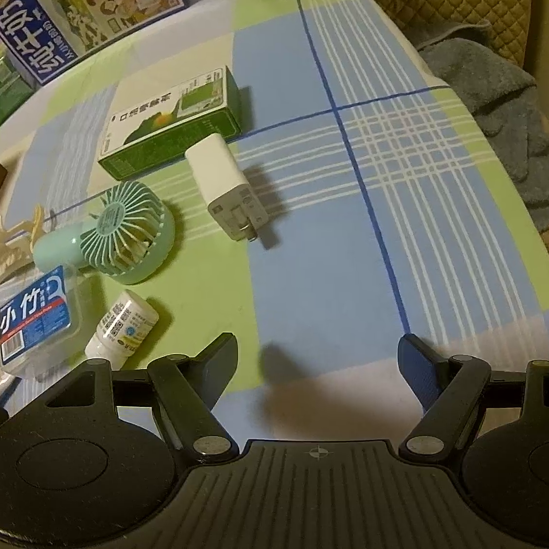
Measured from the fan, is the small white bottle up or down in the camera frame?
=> Down
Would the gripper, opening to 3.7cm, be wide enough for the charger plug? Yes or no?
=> Yes
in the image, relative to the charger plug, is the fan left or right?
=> Left
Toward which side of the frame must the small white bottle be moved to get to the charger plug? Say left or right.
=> Right
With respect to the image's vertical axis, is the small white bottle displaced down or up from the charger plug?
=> Down
